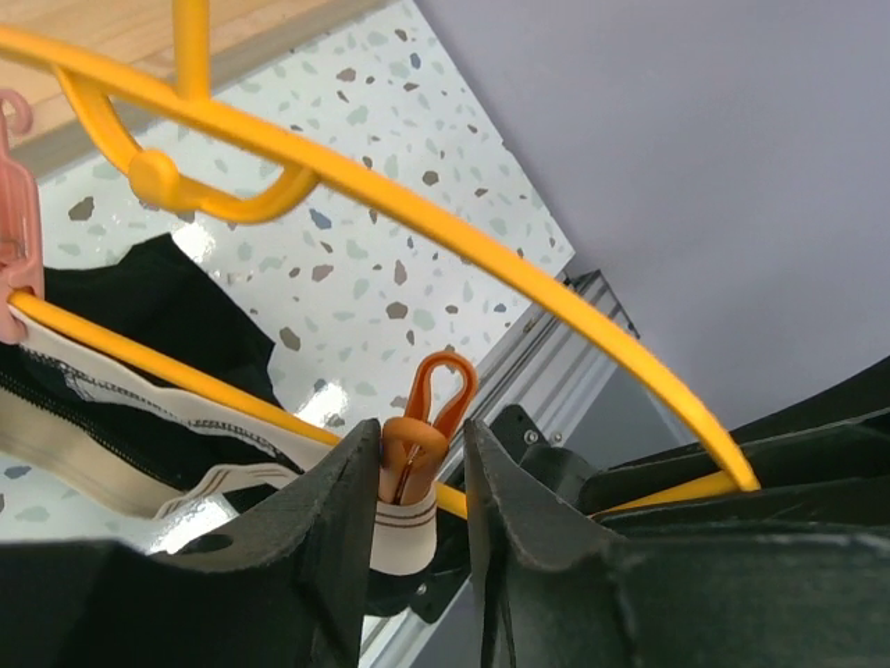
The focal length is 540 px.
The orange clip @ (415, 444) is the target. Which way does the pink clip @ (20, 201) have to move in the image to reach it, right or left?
right
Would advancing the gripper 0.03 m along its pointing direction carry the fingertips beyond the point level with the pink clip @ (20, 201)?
no
